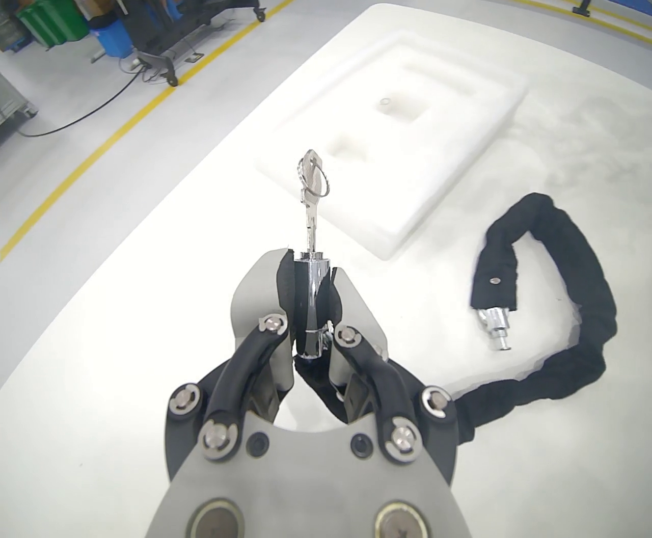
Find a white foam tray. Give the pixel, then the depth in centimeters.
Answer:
(408, 116), 27.8 centimeters

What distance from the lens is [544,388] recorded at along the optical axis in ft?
0.583

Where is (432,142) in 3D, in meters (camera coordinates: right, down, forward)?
(0.127, -0.138, 0.251)

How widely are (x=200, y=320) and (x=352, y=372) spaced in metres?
0.194

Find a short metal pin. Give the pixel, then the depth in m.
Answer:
[496, 329], 0.196 m

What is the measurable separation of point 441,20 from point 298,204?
1.666 feet

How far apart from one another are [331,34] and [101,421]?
2330mm

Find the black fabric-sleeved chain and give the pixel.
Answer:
[586,286]

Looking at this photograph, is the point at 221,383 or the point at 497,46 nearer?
the point at 221,383

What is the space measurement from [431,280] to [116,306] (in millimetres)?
316

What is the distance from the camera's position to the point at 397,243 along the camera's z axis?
21.9 centimetres

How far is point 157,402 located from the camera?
0.671ft

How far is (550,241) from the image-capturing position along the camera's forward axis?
226 millimetres

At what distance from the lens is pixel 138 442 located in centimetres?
19.3

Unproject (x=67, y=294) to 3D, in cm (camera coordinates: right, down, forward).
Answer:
(-108.5, 9.4, 101.9)

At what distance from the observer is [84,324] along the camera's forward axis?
238mm

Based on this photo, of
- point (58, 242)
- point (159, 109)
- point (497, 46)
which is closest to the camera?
point (497, 46)

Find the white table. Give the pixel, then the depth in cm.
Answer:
[128, 305], 24.3 cm

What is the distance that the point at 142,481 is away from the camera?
0.594 feet

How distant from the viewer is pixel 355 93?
29.5 cm

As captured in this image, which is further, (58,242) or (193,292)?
(58,242)

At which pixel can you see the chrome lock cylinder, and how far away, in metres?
(310, 286), 0.111 metres
